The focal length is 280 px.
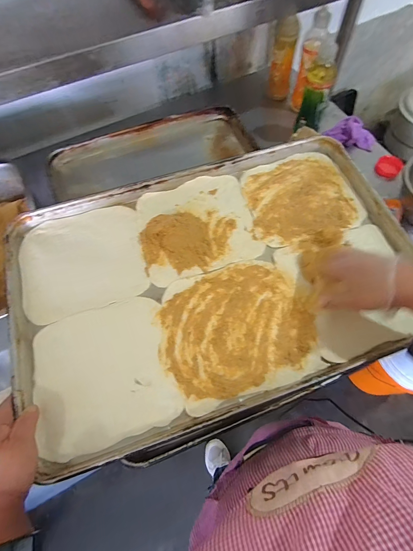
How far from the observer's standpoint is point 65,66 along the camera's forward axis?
55.3 cm

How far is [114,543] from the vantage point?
42.91 inches

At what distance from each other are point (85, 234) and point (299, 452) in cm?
46.7

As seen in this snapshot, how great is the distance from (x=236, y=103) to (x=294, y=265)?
84.1 centimetres

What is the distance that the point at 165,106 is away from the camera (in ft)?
3.183

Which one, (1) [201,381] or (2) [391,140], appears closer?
(1) [201,381]

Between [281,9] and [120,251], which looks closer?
[120,251]

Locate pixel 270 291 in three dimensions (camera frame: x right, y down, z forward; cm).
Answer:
(9.9, 2.8, 42.8)

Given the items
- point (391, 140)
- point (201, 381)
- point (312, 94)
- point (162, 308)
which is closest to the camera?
point (201, 381)

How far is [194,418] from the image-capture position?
35.6 centimetres

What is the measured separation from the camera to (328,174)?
533 millimetres

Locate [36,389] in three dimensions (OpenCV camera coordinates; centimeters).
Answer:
(-22.5, 15.4, 38.3)

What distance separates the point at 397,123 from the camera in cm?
128.4

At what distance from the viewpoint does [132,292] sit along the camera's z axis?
1.468 ft

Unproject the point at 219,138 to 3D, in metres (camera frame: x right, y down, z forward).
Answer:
(0.033, -0.293, 0.647)

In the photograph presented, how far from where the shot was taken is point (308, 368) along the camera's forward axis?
374 millimetres

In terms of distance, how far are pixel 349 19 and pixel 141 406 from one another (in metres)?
0.988

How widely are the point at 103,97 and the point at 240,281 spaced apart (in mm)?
752

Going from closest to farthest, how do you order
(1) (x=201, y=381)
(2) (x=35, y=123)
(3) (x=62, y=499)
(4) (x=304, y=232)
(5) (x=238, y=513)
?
(5) (x=238, y=513) → (1) (x=201, y=381) → (4) (x=304, y=232) → (2) (x=35, y=123) → (3) (x=62, y=499)

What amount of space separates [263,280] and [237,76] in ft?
2.954

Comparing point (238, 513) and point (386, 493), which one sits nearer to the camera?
point (386, 493)

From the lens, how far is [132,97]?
90.9 centimetres

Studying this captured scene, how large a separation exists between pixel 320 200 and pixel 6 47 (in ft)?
1.933
